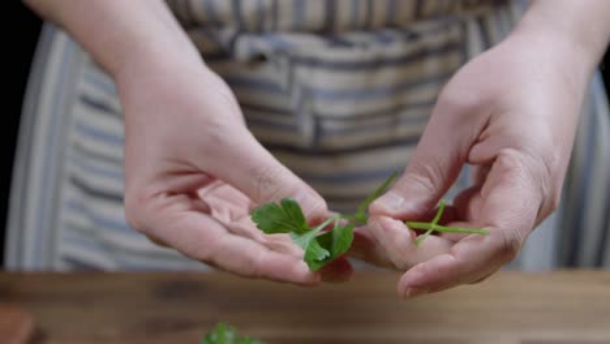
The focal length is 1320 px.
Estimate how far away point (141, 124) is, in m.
0.694
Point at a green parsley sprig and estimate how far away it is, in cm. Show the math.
Pixel: (340, 226)
Edge pixels: (257, 226), (486, 231)
Span in the image = sqrt((486 - 257)**2 + (231 - 226)**2) = 229 px
Physical span ~ 10.7 cm
Distance from the camera = focal length * physical span / span in the image = 1320 * 10.7 / 229 = 61.7 cm
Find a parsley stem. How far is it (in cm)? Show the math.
Pixel: (445, 228)
Edge pixels: (406, 223), (488, 232)
Span in the image = sqrt((488 - 406)**2 + (232 - 223)**2) = 82 px
Physical span ~ 3.9 cm
Distance from the camera = focal length * physical span / span in the image = 1320 * 3.9 / 82 = 62.8 cm
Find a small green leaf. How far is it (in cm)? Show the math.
Pixel: (280, 218)
Edge pixels: (252, 215), (305, 220)
Span in the image = sqrt((305 - 252)**2 + (220 - 215)**2) = 53 px
Physical span ~ 2.5 cm
Distance from the camera = focal length * physical span / span in the image = 1320 * 2.5 / 53 = 62.3 cm
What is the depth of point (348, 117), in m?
0.810
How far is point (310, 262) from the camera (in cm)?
61.2
